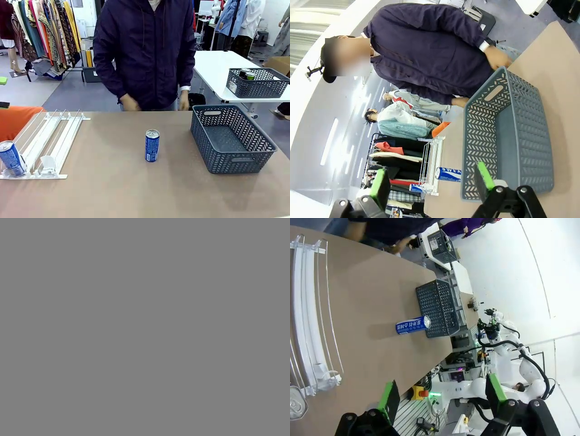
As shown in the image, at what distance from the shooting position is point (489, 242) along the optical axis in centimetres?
362.2

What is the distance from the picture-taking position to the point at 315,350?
31.7 cm

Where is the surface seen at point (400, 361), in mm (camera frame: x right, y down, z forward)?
(-152, 103, 628)

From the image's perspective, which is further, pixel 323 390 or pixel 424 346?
pixel 424 346

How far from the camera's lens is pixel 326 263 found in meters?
0.36

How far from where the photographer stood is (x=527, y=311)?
350.2cm

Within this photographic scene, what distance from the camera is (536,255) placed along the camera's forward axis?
3.16 meters

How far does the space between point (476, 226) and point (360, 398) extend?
110.88 inches

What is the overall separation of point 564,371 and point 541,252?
299.8 centimetres

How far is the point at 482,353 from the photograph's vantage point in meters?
2.94

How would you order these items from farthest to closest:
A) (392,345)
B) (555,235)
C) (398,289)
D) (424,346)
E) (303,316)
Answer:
1. (555,235)
2. (424,346)
3. (398,289)
4. (392,345)
5. (303,316)

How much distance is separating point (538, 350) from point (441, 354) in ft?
11.52

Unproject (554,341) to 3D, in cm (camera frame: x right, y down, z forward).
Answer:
(278.6, 15.2, 327.9)

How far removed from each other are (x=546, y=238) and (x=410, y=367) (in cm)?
438.9

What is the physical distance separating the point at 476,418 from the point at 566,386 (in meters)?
2.45

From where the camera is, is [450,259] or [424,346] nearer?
[424,346]

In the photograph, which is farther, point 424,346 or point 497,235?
point 497,235

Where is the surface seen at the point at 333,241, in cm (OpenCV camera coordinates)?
(-33.5, -29.9, 38.9)

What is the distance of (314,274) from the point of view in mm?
331

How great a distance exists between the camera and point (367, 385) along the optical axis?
18.01 inches

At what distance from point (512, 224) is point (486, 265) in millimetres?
1392

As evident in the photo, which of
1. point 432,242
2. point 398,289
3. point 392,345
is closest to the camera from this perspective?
point 392,345

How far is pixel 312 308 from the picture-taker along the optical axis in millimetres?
322
